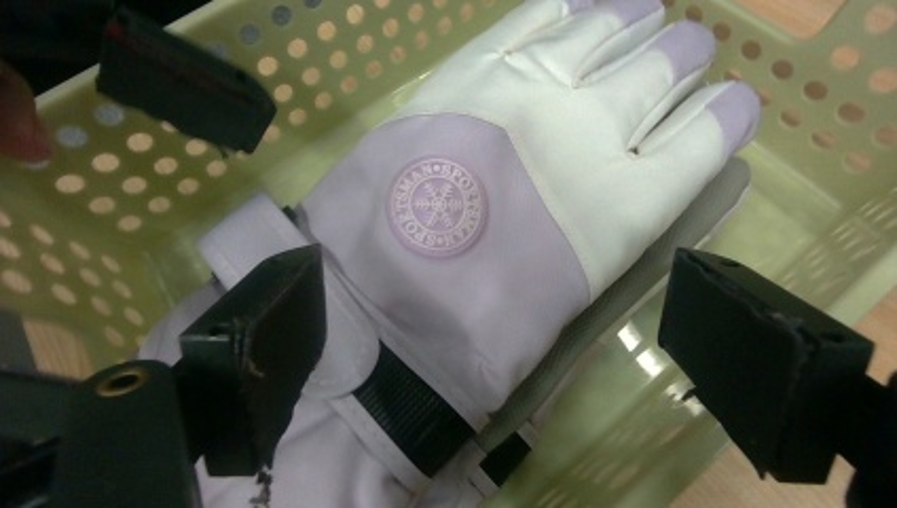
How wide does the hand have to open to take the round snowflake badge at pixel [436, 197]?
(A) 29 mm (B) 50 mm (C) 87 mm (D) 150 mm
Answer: (A) 29 mm
